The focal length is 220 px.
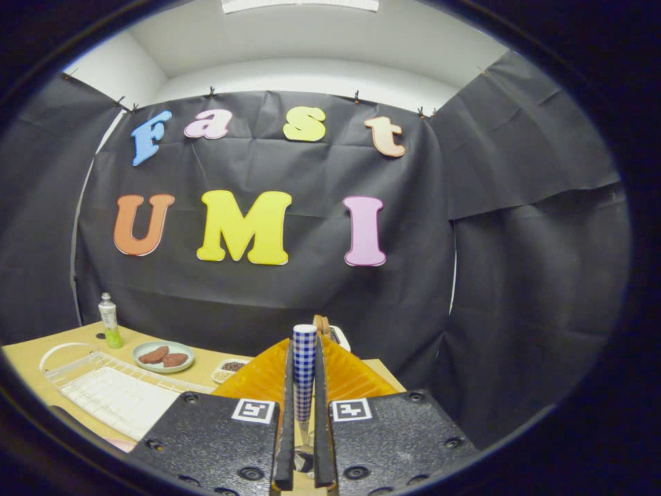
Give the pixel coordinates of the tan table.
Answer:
(32, 362)

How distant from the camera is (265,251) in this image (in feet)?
2.407

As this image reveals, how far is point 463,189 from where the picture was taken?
777 mm

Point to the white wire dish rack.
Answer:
(115, 394)

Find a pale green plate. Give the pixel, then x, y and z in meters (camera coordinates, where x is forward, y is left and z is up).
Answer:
(164, 356), at (0.433, 0.478, -0.368)

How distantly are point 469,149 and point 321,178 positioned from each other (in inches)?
26.13

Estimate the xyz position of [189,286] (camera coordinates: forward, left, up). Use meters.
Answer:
(0.665, 0.501, -0.158)

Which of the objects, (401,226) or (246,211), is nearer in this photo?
(246,211)

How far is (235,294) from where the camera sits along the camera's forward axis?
2.278ft

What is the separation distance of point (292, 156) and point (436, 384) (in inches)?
48.80

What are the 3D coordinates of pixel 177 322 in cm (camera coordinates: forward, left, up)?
(63.5, 55.9, -31.9)

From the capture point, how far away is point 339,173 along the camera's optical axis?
2.679ft

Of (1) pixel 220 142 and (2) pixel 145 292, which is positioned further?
(1) pixel 220 142

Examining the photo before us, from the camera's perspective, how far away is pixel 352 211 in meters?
0.800

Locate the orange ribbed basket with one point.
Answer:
[349, 377]

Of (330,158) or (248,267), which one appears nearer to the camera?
(248,267)

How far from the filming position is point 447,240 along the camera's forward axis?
2.750 feet

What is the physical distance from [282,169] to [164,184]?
1.622 ft

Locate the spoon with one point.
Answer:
[304, 368]

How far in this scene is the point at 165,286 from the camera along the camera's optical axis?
2.115 feet

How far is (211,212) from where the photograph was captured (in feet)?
2.344

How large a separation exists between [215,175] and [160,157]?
33.4cm
